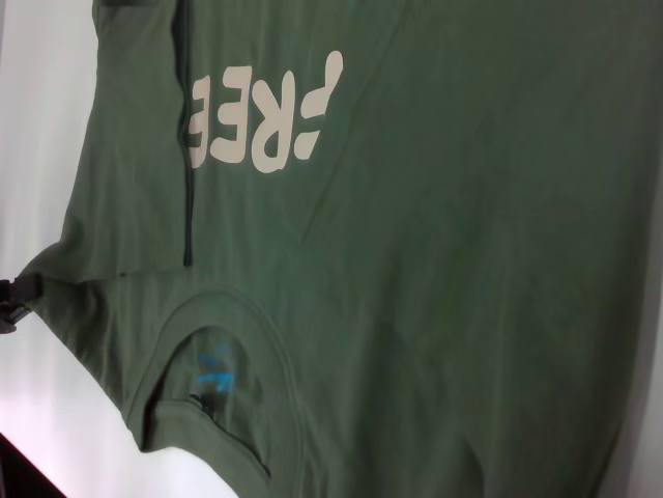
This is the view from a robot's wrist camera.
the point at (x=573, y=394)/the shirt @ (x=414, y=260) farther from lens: shirt @ (x=414, y=260)
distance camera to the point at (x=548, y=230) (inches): 8.2
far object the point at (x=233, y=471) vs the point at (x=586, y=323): point at (x=233, y=471)
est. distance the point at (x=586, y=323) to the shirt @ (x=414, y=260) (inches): 2.8
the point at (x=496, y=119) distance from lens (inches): 8.7
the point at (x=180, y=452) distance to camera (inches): 15.4
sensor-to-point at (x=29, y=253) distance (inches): 26.6
